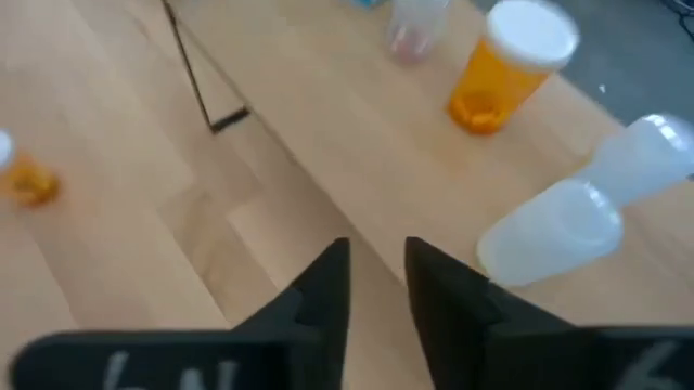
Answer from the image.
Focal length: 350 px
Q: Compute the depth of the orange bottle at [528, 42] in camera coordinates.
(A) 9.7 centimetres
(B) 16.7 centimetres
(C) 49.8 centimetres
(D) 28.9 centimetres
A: B
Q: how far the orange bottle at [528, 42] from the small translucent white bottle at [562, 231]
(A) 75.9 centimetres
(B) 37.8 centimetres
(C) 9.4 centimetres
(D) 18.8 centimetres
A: C
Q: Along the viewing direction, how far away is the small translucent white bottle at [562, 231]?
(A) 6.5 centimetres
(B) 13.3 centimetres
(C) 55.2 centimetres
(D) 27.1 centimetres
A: B
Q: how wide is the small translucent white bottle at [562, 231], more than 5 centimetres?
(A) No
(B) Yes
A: A
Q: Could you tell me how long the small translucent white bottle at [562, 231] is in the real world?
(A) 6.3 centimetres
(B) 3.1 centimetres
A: A
